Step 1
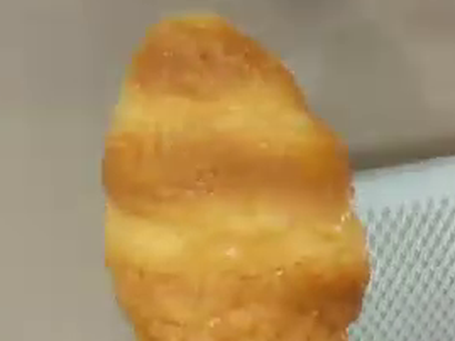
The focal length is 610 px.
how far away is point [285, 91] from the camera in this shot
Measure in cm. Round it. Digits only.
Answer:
10
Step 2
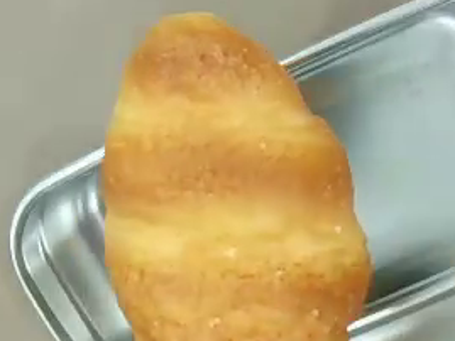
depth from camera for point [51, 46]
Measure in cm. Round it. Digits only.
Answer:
23
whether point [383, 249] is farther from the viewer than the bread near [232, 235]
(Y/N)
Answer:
Y
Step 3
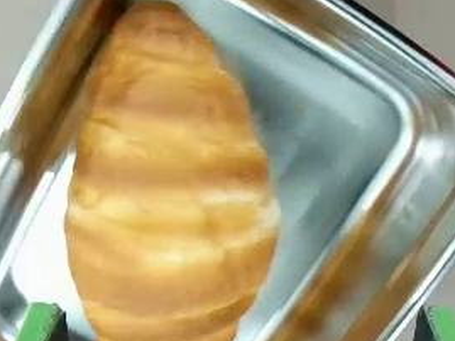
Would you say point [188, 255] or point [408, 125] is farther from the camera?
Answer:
point [408, 125]
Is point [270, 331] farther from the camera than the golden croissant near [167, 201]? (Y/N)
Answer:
Y
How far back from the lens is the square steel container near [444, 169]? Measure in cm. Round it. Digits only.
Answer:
18
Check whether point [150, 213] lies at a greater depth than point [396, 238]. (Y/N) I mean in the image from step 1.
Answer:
N
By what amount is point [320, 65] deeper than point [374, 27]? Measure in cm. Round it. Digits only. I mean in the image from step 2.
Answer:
4
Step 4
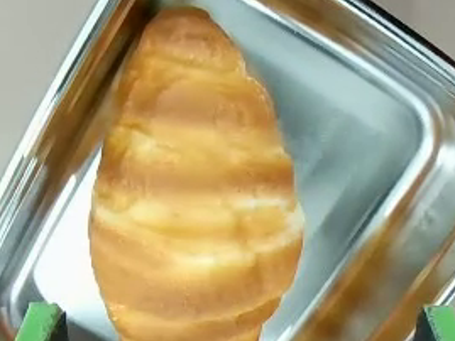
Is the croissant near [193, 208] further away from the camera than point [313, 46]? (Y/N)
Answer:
N
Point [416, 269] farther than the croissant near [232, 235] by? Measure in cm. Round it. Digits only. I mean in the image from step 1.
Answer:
23
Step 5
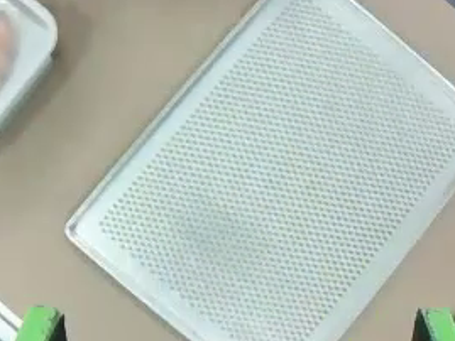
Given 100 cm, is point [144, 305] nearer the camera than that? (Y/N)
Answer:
Y
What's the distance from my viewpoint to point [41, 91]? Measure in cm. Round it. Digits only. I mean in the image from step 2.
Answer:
24
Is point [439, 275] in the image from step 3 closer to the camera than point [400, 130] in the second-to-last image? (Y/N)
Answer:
Y
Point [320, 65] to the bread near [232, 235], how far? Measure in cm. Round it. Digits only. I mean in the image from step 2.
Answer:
11
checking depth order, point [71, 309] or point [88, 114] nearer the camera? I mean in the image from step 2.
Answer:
point [71, 309]
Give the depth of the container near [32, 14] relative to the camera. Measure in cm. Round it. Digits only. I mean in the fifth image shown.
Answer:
63
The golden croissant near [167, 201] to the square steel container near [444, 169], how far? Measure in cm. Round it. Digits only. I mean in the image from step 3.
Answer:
8
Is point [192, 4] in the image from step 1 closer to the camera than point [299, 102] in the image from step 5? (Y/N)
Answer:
Y
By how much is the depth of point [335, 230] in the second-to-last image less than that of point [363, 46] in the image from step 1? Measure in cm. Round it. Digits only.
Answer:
6
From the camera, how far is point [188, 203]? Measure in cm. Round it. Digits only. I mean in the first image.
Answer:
9
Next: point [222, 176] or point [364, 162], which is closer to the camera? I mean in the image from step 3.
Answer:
point [222, 176]
